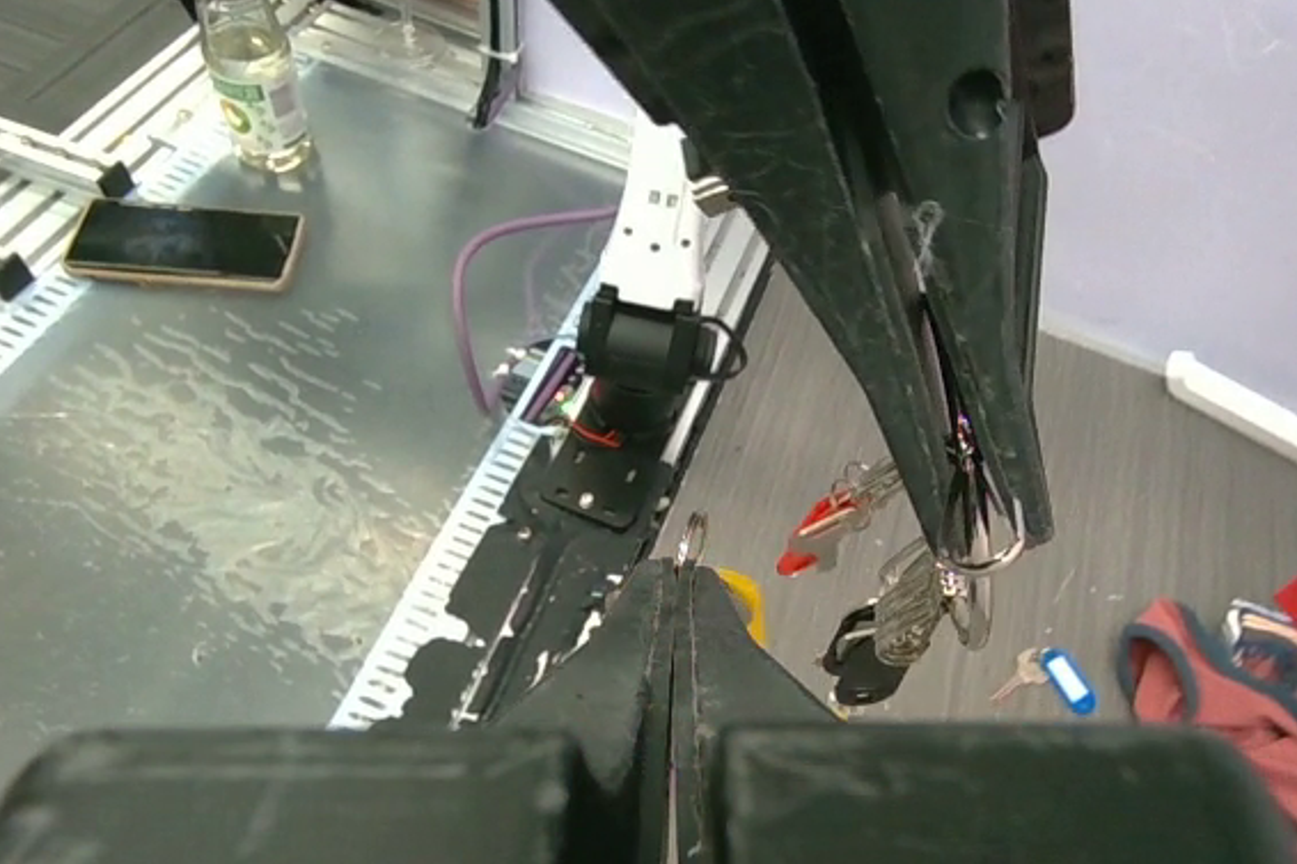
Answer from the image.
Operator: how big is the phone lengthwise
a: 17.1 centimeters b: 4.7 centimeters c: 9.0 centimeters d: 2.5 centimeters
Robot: a: 17.1 centimeters
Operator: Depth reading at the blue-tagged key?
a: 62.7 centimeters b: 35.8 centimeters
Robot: a: 62.7 centimeters
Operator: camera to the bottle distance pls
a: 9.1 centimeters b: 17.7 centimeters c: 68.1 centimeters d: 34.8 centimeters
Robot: c: 68.1 centimeters
